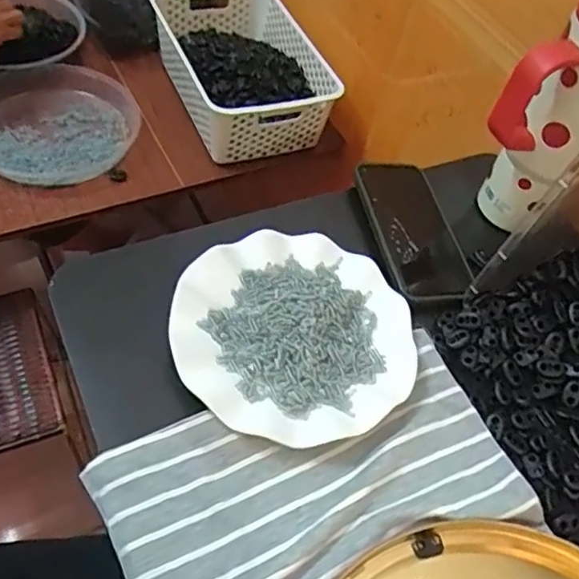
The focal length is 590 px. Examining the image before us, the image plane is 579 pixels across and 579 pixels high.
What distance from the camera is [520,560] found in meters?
0.403

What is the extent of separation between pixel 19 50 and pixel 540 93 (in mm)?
751

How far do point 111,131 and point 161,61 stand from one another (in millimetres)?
170

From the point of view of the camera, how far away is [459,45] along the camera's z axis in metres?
0.699

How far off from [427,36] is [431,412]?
505 mm

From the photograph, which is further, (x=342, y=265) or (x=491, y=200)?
(x=491, y=200)

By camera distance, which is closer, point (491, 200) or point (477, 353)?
point (477, 353)

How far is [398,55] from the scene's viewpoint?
2.578 ft

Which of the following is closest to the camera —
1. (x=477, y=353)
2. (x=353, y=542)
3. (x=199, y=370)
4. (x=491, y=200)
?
(x=353, y=542)

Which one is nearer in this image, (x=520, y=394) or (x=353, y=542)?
(x=353, y=542)

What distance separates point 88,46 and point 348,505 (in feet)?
3.087

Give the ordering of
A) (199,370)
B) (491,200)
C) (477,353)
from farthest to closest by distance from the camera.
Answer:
(491,200) > (477,353) > (199,370)

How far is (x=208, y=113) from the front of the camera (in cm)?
82.6

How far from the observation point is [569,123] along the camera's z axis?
481mm

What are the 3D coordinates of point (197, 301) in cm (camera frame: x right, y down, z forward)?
(-7.1, 0.9, 46.0)

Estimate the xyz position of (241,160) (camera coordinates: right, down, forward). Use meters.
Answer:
(-0.072, -0.195, 0.890)

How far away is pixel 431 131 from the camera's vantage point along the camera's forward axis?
78.5 cm

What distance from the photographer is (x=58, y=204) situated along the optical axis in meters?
0.803

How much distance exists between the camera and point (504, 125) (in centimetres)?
47.7

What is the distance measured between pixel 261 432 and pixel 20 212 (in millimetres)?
546

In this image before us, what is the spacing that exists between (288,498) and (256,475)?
0.086ft

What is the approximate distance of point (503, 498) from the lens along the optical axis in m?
0.408

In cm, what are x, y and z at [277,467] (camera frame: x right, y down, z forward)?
(-0.8, 12.2, 41.3)
